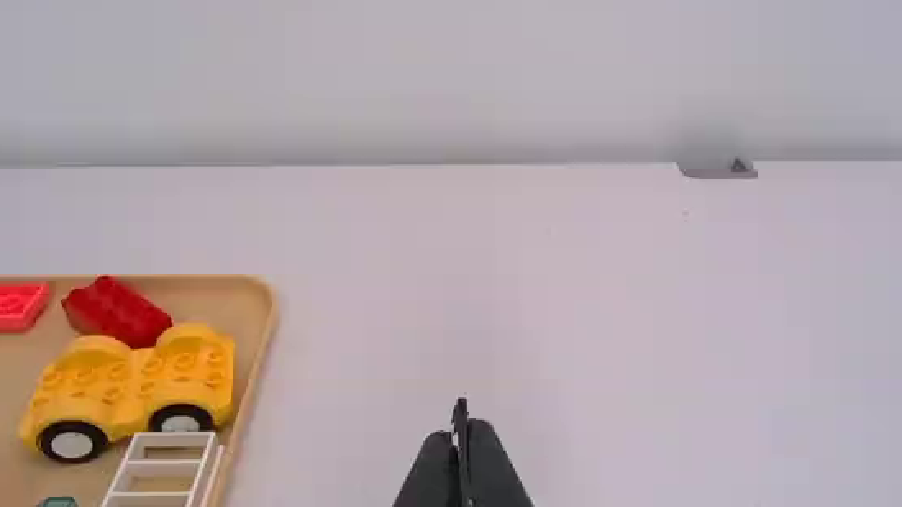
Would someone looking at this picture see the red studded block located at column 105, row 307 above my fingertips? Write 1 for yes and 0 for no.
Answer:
1.
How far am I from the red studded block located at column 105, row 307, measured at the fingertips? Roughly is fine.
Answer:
0.34 m.
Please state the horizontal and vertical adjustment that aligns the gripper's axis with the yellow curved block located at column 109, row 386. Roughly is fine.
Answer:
Left by 0.17 m; down by 0.14 m.
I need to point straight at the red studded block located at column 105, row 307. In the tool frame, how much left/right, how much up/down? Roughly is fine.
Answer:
Left by 0.20 m; down by 0.13 m.
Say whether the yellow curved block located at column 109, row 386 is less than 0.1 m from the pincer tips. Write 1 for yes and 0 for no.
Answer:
0
